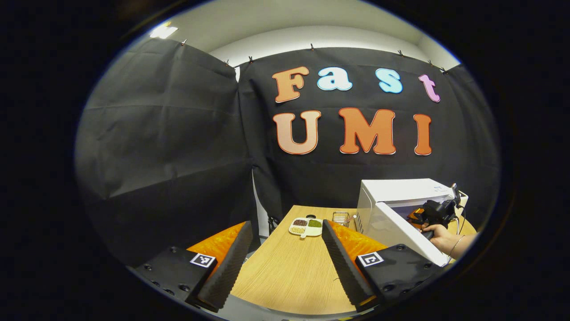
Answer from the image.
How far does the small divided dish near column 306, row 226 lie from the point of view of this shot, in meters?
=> That's 0.623 m.
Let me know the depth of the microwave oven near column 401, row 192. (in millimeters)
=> The depth is 379 mm.
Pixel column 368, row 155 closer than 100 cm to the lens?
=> yes
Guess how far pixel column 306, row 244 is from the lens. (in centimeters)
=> Roughly 50.1 cm.
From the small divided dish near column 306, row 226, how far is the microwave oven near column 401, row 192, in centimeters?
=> It comes to 46.0 cm.
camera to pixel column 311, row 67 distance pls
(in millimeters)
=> Roughly 810 mm from the viewpoint.
